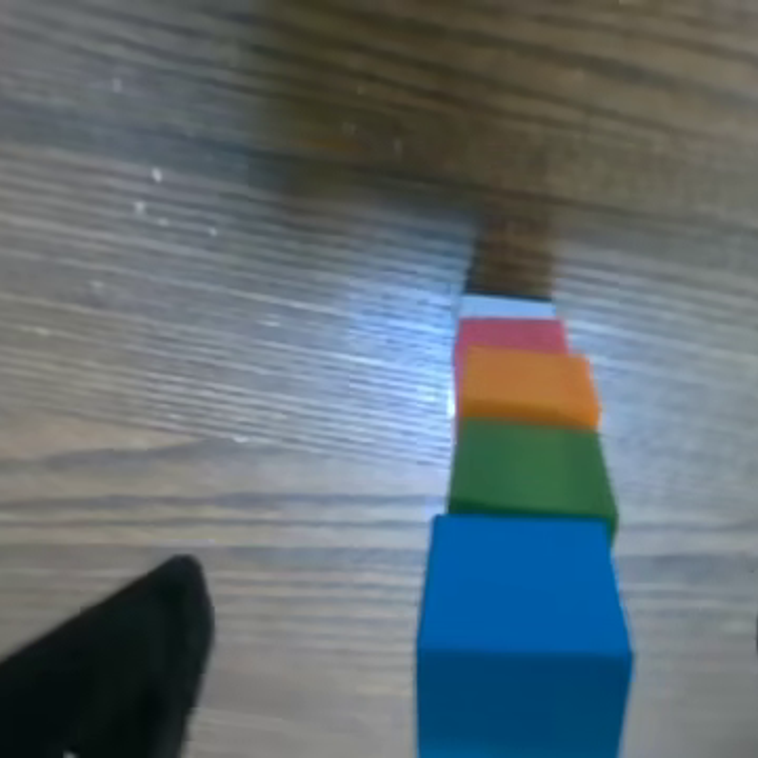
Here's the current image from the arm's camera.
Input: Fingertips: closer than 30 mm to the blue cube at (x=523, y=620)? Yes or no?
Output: Yes
